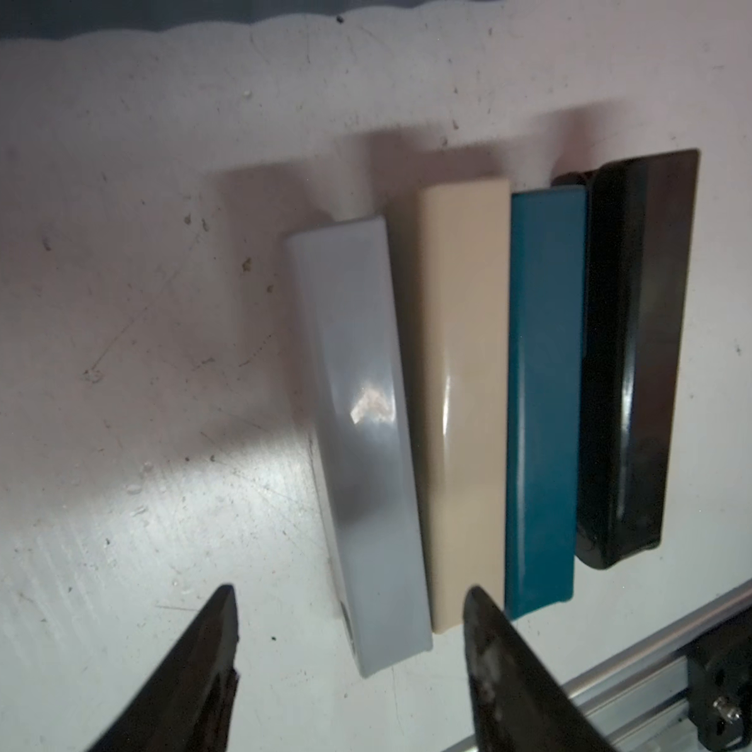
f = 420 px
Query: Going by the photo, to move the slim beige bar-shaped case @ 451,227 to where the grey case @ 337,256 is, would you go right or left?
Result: left
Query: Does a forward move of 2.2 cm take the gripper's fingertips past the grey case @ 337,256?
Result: no
